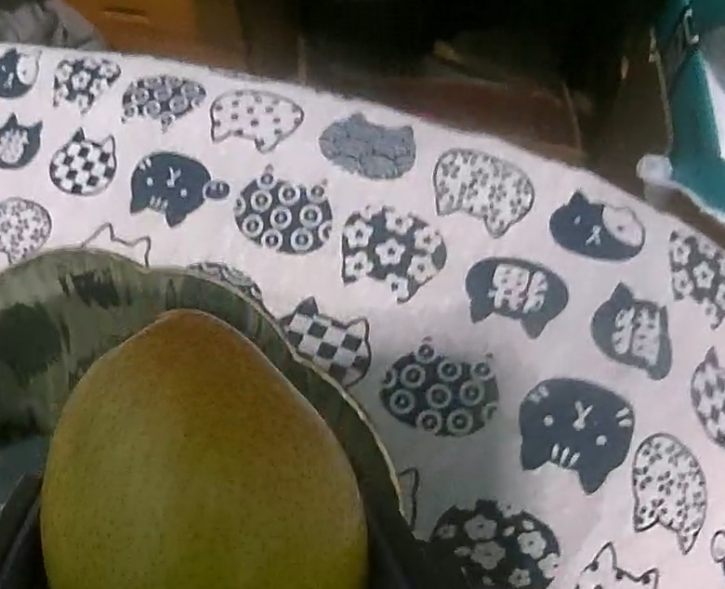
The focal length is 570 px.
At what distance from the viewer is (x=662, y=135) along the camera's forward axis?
1.174ft

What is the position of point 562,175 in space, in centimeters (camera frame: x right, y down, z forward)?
(8.9, -5.1, 23.6)

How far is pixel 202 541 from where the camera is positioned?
0.224 feet

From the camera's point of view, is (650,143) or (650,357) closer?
(650,357)

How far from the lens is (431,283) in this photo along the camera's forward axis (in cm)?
21.9

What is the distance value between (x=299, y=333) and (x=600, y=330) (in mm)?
113

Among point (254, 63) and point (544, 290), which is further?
point (254, 63)

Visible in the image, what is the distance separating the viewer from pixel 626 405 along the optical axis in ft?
0.587

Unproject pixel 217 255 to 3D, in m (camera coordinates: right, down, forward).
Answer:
(-0.059, -0.016, 0.230)

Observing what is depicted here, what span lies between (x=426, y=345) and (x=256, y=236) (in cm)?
8.2

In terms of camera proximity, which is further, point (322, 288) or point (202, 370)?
point (322, 288)

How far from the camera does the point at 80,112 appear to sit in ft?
0.836

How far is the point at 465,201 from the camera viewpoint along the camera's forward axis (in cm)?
23.1

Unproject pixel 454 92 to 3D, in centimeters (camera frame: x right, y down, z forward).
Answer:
(11.7, -23.4, 64.3)

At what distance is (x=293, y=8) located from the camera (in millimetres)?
692

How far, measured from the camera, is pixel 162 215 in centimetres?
23.7

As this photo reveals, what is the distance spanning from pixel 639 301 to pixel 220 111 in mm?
193

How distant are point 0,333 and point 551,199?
242 millimetres

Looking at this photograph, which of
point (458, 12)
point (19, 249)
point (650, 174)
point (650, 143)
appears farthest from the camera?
point (458, 12)

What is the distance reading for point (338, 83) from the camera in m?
0.699

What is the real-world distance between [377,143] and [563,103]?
0.441 meters

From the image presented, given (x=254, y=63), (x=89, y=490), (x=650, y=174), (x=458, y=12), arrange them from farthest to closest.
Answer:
(x=254, y=63) > (x=458, y=12) > (x=650, y=174) > (x=89, y=490)

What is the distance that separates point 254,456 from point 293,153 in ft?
0.591
